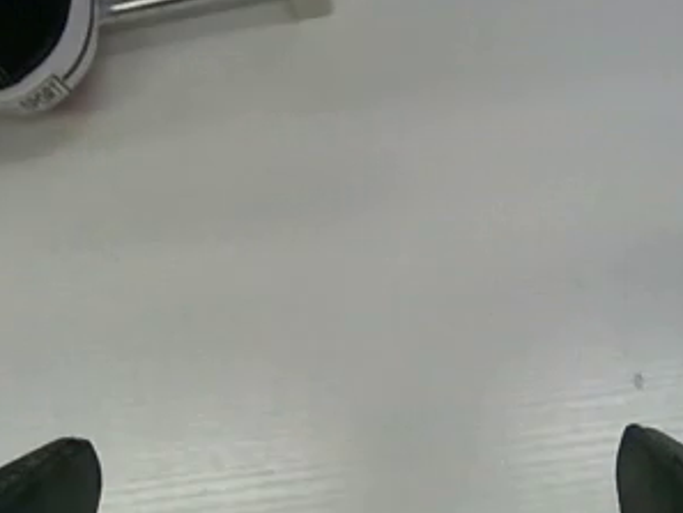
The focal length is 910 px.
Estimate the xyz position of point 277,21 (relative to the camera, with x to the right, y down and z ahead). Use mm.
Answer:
(-29, -106, 424)

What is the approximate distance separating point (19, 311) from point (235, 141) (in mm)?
119

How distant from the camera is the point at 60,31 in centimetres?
37.0

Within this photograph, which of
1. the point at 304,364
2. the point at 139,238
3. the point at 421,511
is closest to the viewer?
the point at 421,511

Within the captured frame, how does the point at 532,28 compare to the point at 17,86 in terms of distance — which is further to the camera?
the point at 532,28

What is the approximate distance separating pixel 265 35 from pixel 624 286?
0.20 meters

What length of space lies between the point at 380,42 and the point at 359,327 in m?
0.13

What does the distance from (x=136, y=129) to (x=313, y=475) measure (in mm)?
174

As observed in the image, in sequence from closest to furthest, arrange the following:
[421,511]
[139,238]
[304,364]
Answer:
[421,511] < [304,364] < [139,238]

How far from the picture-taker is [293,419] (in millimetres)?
366

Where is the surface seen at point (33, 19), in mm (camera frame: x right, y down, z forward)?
(-117, -89, 360)

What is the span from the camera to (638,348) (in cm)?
35.6

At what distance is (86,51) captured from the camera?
387 millimetres

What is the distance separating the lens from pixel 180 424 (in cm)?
37.2

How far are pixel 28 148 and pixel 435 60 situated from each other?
0.19 meters

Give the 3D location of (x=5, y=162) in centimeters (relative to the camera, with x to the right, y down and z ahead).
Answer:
(-15.1, -4.2, 42.1)

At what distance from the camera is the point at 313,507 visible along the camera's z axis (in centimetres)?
35.4

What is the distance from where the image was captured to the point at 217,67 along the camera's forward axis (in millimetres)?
421

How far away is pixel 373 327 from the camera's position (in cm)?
37.3

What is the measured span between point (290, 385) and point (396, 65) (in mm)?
149

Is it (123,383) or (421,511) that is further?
(123,383)

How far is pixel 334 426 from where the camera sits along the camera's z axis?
1.191 ft

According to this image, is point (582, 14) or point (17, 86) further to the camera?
point (582, 14)
